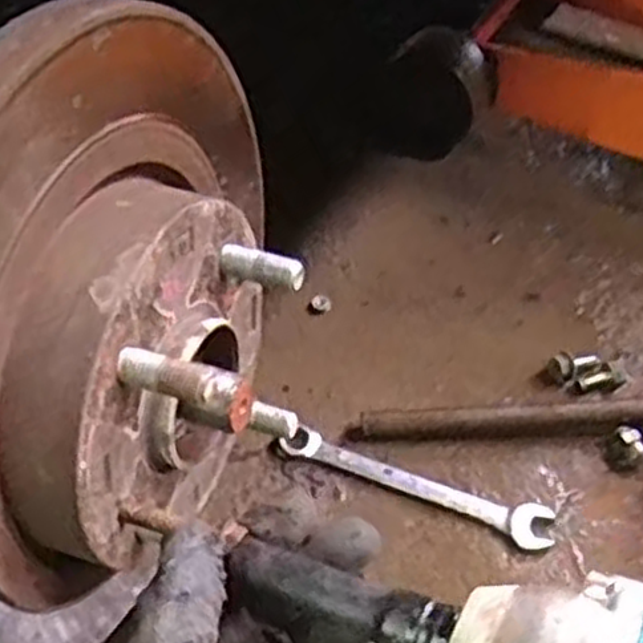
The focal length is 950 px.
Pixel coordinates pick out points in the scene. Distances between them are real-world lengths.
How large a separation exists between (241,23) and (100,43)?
594 millimetres

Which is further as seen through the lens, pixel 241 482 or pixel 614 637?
pixel 241 482

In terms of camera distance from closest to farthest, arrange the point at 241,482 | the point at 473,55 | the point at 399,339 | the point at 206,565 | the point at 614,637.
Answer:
1. the point at 614,637
2. the point at 206,565
3. the point at 241,482
4. the point at 399,339
5. the point at 473,55

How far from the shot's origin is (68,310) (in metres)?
0.292

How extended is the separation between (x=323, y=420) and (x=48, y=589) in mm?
377

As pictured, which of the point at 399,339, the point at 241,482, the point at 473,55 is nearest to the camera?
the point at 241,482

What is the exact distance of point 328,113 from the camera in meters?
0.924

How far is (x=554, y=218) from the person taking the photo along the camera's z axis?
2.710ft

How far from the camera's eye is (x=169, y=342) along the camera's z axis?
0.324 meters

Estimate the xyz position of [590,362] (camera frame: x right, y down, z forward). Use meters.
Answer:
(0.202, 0.031, 0.711)

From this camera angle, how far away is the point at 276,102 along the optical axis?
0.914 metres

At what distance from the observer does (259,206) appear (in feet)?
1.453

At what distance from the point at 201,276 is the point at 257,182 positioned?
106mm

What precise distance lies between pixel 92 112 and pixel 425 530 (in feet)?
1.383

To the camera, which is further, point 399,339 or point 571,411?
point 399,339

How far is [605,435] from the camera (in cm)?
68.6

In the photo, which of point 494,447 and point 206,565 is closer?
point 206,565

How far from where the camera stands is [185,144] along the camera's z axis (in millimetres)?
361

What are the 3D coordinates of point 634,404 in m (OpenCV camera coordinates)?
(0.225, 0.060, 0.674)

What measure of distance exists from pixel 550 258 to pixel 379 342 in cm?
16.8

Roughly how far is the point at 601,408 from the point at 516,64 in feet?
1.045

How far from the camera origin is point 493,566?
623 millimetres

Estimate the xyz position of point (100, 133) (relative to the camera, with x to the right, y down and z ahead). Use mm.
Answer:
(-68, -57, 306)
